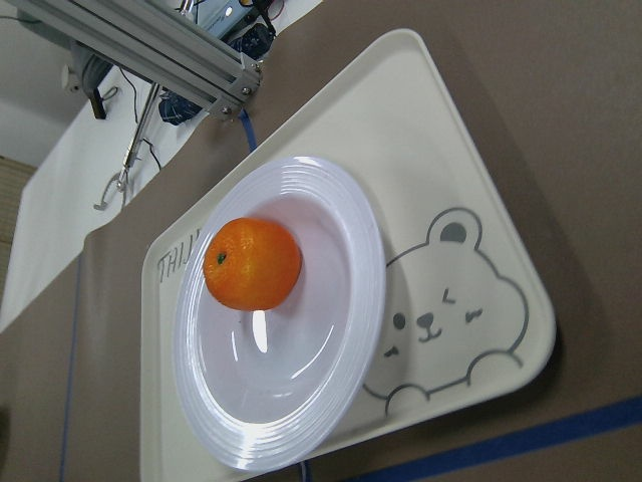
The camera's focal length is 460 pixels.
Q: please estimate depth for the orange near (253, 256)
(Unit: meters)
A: It's about 0.305 m away.
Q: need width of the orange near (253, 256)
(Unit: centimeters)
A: Roughly 6.7 cm.
